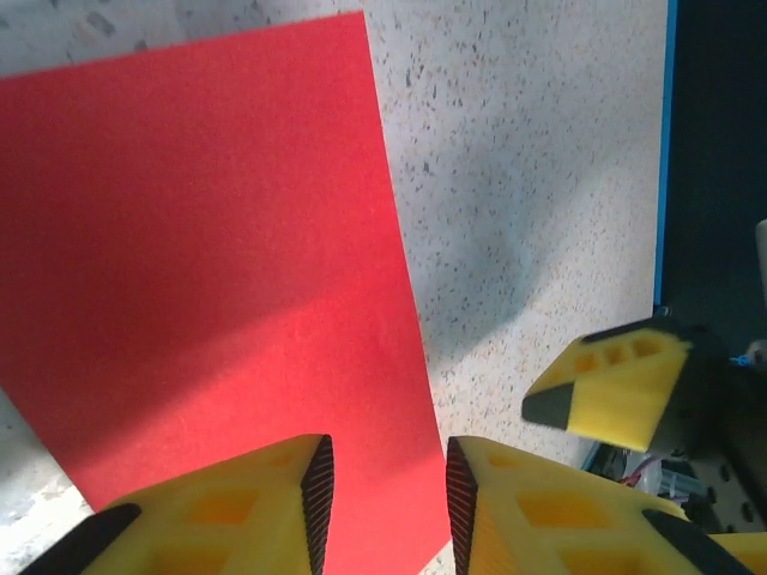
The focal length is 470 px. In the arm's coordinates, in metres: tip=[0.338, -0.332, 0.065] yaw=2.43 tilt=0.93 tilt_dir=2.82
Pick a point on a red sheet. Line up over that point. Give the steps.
Red sheet: at (206, 298)
Spot straight below the gripper: (248, 397)
Error right in the image ≈ -0.009 m
Error up in the image ≈ 0.028 m
Image right, in the arm's axes = (cos(yaw), sin(yaw)) = (cos(2.43), sin(2.43)) = (-0.757, 0.653)
Image up, in the arm's axes = (-sin(yaw), cos(yaw)) = (-0.653, -0.757)
Move = error right · image right + error up · image up = -0.009 · (-0.757, 0.653) + 0.028 · (-0.653, -0.757) = (-0.011, -0.027) m
New position = tip + move = (0.338, -0.332) + (-0.011, -0.027) = (0.327, -0.359) m
Distance to move = √((-0.011)² + (-0.027)²) = 0.029 m
Lined up already (within 0.02 m)? 0.029 ≥ 0.02, so no
